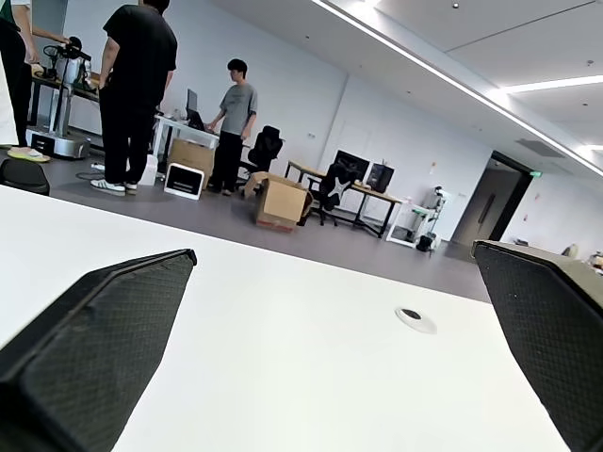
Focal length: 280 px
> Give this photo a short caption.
Tilted view of an office workspace
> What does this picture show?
A tilted view over a white tabletop, with dark gripper fingers at both sides and people standing near desks, chairs and cardboard boxes in the room beyond.
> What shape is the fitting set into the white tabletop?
It is round, with a small dark opening.
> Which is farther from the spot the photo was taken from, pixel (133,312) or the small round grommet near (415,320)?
the small round grommet near (415,320)
